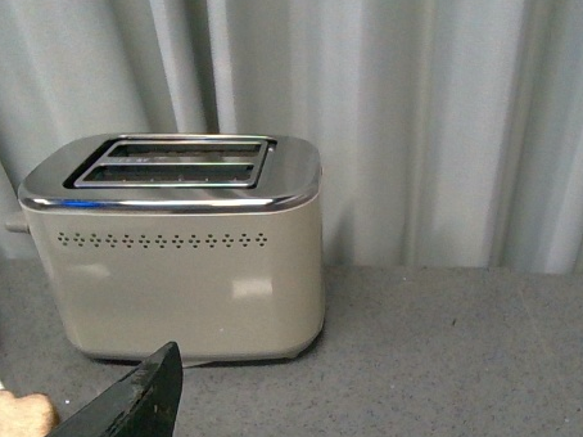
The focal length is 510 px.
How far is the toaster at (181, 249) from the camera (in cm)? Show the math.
Physical size ≈ 23.4 cm
Endpoints: (39, 249), (321, 249)
Size in the image = 321 − 39 = 282 px
Distance from the camera = focal length × physical size / size in the image = 510 × 23.4 / 282 = 42.3 cm
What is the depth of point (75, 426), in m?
0.07
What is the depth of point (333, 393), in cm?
46.0
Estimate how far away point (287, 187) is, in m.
0.42
